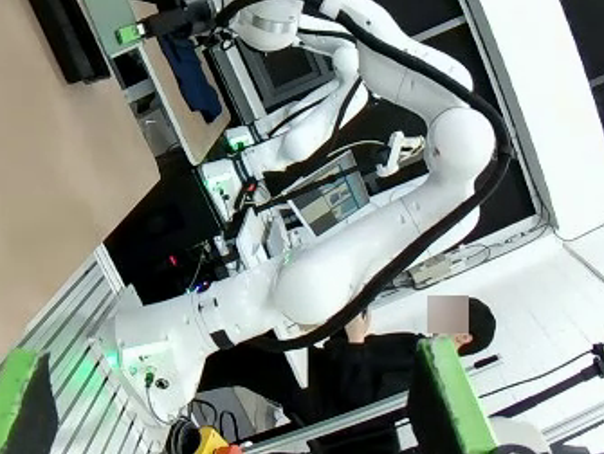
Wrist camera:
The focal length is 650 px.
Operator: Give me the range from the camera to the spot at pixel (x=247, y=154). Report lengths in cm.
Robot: 223 centimeters
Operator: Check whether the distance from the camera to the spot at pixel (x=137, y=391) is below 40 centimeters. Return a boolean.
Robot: false
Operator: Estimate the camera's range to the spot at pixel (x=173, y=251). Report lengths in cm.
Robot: 204 centimeters
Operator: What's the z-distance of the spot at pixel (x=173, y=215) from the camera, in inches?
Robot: 79 inches
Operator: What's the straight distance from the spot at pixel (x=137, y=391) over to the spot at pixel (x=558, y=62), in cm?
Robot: 446 centimeters
